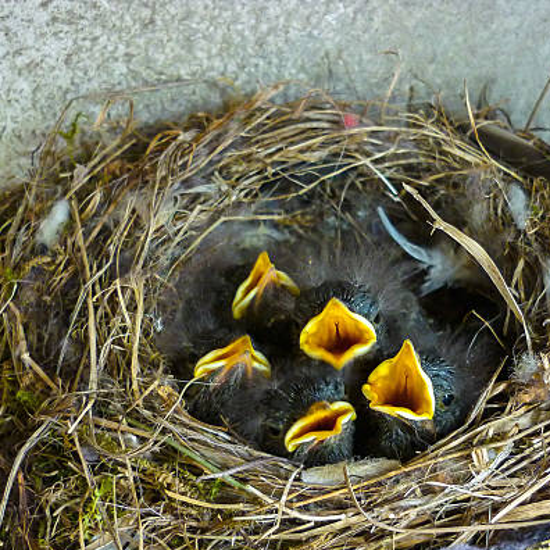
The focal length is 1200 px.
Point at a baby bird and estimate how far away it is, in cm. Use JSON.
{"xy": [425, 392], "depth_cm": 24.8}
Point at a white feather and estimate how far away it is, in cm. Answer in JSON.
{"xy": [53, 224], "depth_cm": 26.9}
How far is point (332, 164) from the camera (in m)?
0.28
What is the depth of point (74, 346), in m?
0.26
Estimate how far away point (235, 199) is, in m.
0.29
